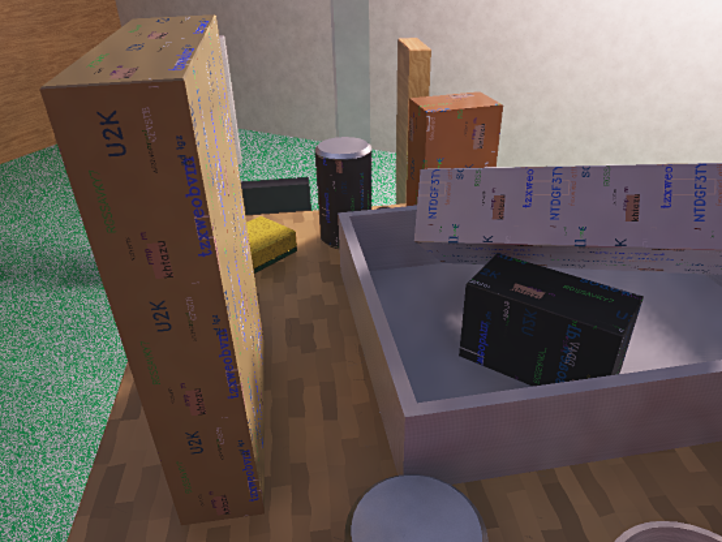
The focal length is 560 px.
<question>how far away is the can @ [415, 540] from the box @ [172, 249]
Report lengths in meters. A rough figure will do. Leave out the unit.</question>
<answer>0.21</answer>
<question>how far apart the surface at [282, 253] and the surface at [82, 237]
Report lengths in meters. A rough figure will do. Leave out the unit.</question>
<answer>2.21</answer>
<question>the camera and the box @ [172, 249] less than 0.16m apart? Answer yes or no.</question>
<answer>no</answer>
<question>how far between the surface at [486, 227] and the surface at [468, 444]
Report lengths in meters. A rough figure will do. Leave out the unit.</question>
<answer>0.18</answer>
<question>what is distance between the surface at [613, 330] and the surface at [396, 493]
Report lengths in meters. A rough figure will do. Leave out the unit.</question>
<answer>0.20</answer>
<question>Say the depth of the can @ [415, 540]. Report lengths in meters. A rough figure will do. Leave out the unit.</question>
<answer>0.32</answer>
